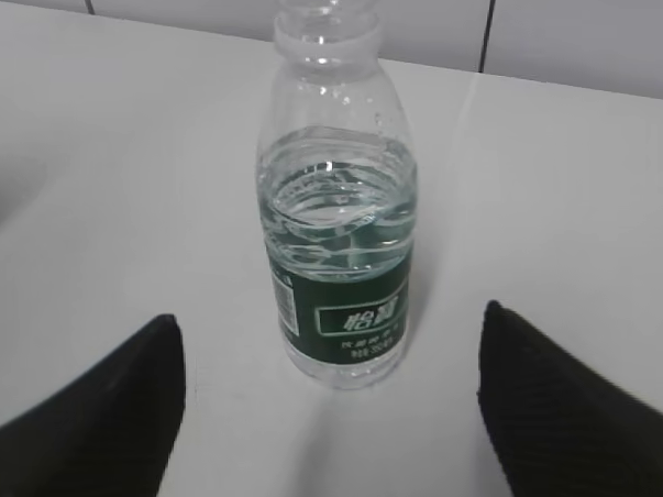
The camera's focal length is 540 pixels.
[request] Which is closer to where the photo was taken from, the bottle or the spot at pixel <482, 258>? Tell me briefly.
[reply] The bottle sits closer.
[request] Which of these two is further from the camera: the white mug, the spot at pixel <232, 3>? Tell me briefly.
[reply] I can't see the white mug here.
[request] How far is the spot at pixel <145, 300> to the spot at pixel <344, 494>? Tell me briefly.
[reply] Just about 14.7 centimetres.
